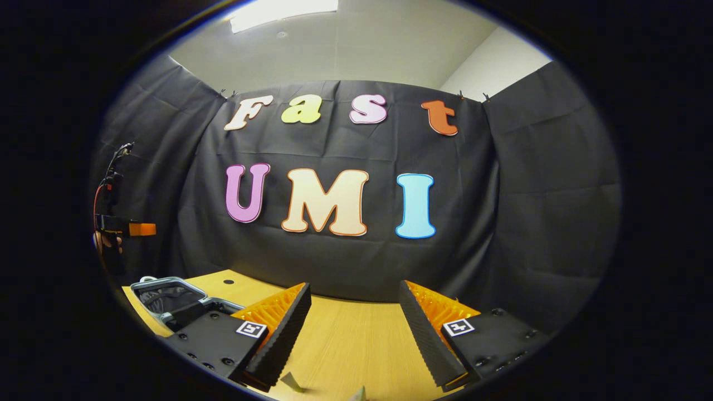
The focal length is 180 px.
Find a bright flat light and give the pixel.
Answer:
(284, 12)

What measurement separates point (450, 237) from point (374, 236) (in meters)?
0.34

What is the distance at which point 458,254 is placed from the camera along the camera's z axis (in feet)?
2.26

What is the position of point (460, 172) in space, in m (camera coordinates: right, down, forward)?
(0.492, -0.171, 0.733)

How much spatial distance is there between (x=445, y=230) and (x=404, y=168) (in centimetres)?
35.1

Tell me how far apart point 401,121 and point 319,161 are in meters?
0.47

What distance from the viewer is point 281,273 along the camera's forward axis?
0.67 m

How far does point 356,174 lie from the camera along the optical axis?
726 mm

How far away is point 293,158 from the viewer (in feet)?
2.44

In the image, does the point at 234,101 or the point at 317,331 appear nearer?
the point at 317,331

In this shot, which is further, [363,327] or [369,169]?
[369,169]

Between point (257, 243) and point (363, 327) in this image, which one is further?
point (257, 243)

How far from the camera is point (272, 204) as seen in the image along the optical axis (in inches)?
27.62

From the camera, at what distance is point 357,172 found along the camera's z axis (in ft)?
2.39

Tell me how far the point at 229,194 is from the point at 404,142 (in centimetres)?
87.3

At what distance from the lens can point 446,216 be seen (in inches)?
27.54

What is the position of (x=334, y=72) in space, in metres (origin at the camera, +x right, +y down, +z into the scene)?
(-0.282, -1.935, 1.697)

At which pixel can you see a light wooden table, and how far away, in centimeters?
(345,340), 39.0 centimeters

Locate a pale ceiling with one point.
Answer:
(356, 50)

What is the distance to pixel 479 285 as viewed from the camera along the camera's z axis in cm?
68.3
